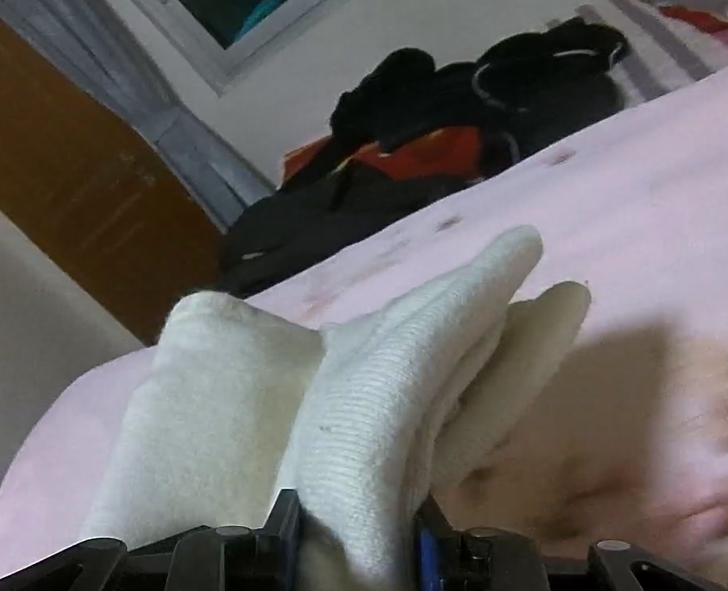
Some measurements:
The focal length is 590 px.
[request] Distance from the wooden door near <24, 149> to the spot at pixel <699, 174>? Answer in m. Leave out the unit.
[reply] 2.42
